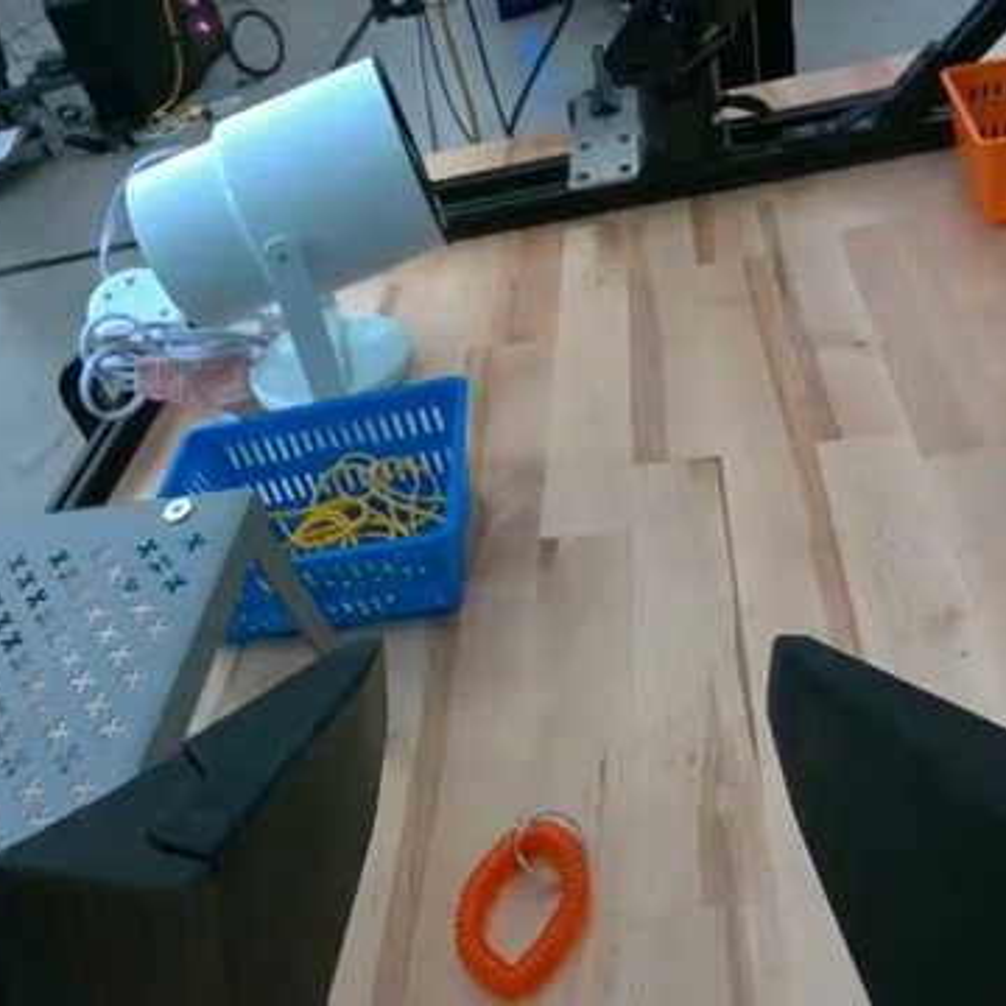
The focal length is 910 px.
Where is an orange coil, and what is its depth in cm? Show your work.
Location: (532, 965)
Endpoints: (473, 872), (575, 941)
Apparent size = √((575 − 473)² + (941 − 872)²) = 123 px
True size ≈ 4.1 cm
Depth = focal length × true size / apparent size = 910 × 4.1 / 123 = 30.3 cm
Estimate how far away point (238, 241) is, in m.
0.46
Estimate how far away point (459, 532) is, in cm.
38.1
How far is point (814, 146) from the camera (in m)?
0.61
